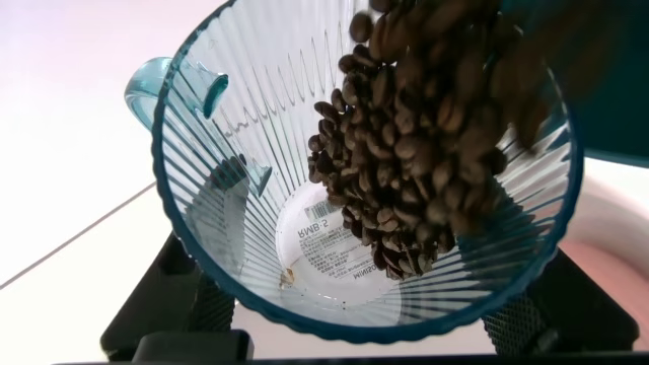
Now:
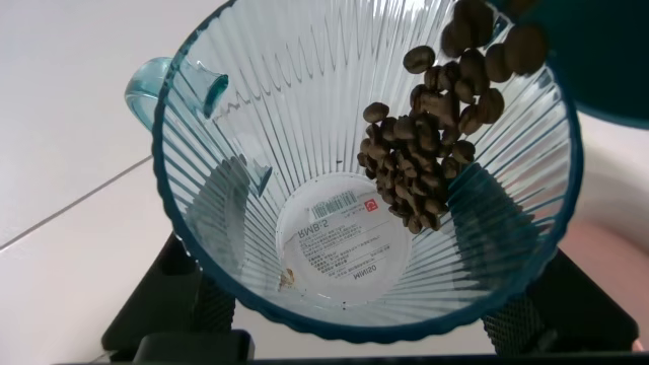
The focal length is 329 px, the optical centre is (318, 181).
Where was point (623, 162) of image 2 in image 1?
[601, 181]
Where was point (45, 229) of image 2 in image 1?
[27, 278]
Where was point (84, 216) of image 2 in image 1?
[68, 262]
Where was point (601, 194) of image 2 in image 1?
[586, 212]
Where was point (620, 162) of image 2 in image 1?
[599, 181]
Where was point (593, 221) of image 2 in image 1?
[582, 240]
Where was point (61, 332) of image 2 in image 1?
out of view
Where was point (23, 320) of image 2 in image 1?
out of view
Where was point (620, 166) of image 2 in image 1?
[599, 185]
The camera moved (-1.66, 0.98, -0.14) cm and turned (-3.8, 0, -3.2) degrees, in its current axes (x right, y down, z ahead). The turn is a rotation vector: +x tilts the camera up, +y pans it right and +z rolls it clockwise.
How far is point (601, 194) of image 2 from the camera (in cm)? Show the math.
Match in image 1: (586, 212)
Lens distortion: small
Without the rotation = (586, 212) rotated by (3.8, 0, 3.2) degrees = (583, 205)
Parallax in x = 583 − 601 = -18 px
Pixels from centre = 583 − 318 = 265 px
Depth = (focal length × move right − pixels from centre × move ahead) / parallax = (329 × (-1.66) − 265 × (-0.14)) / (-18) = (-546.14 − (-37.1)) / (-18) = -509.04 / (-18) = 28.3 cm
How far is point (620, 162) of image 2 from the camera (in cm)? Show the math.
Match in image 1: (599, 181)
Lens distortion: small
Without the rotation = (599, 181) rotated by (3.8, 0, 3.2) degrees = (599, 175)
Parallax in x = 599 − 620 = -21 px
Pixels from centre = 599 − 318 = 281 px
Depth = (focal length × move right − pixels from centre × move ahead) / parallax = (329 × (-1.66) − 281 × (-0.14)) / (-21) = (-546.14 − (-39.34)) / (-21) = -506.8 / (-21) = 24.1 cm
